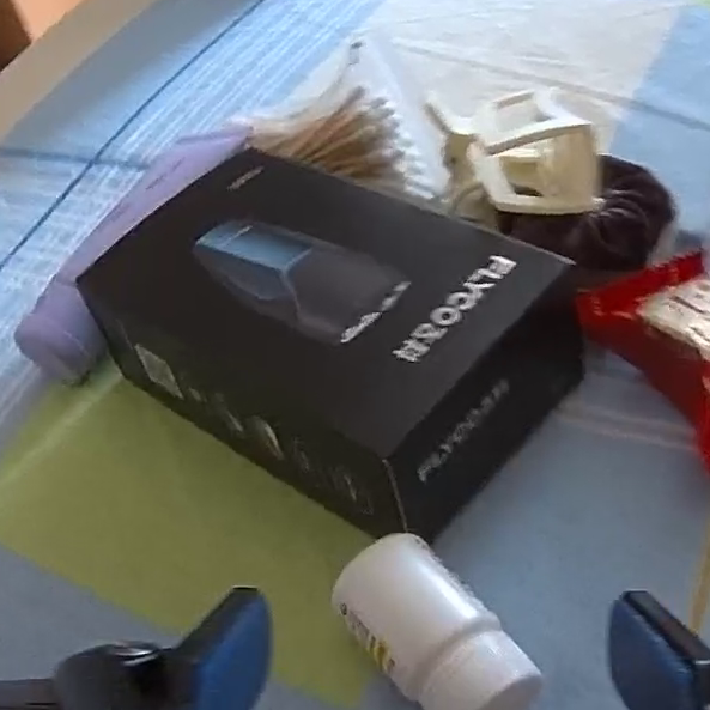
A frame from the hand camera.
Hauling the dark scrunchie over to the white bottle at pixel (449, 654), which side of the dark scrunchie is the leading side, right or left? left
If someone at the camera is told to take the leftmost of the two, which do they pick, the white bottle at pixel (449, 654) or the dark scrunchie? the white bottle
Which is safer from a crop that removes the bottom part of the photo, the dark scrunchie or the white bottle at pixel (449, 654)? the dark scrunchie
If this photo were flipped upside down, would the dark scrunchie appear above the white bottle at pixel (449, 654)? no
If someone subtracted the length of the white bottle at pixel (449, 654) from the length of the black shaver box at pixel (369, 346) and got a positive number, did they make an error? no
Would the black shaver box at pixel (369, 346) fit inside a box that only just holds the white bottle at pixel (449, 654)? no
